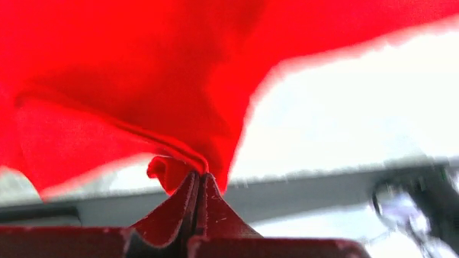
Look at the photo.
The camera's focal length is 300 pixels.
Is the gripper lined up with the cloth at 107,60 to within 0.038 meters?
No
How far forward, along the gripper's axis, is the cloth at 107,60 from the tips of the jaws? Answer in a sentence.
Depth-wise, along the approach, the cloth at 107,60 lies in front of the fingers by 55 millimeters.
